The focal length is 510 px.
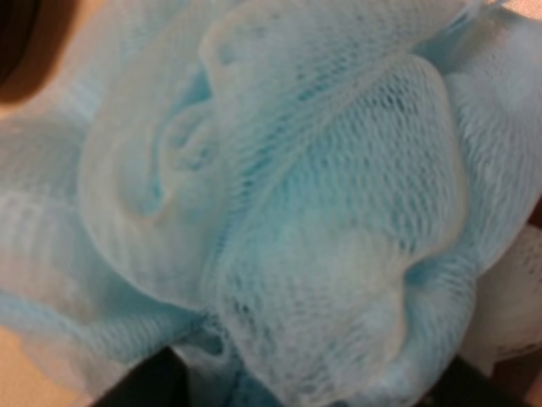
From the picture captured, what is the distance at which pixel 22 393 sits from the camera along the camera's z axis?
0.245 m

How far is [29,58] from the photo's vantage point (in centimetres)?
22.8

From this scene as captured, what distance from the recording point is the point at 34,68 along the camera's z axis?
22.9 centimetres

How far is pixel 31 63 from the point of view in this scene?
0.750 ft

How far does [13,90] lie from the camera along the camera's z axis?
231mm
